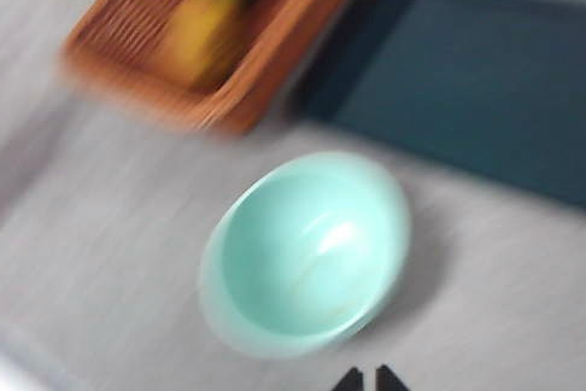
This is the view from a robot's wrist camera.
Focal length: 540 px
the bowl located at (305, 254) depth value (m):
0.379
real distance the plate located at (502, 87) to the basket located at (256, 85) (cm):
18.3
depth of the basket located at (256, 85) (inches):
16.2
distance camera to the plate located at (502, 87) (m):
0.397
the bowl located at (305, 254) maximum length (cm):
16.8
